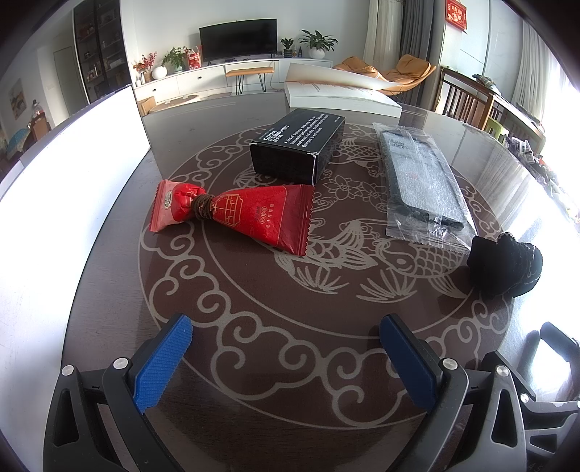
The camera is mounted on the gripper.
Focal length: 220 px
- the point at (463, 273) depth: 12.8 centimetres
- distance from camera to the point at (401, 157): 19.5 centimetres
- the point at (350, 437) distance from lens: 7.6 centimetres
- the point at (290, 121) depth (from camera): 18.4 centimetres
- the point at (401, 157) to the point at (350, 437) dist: 24.1 centimetres
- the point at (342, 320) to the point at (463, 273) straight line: 10.7 centimetres
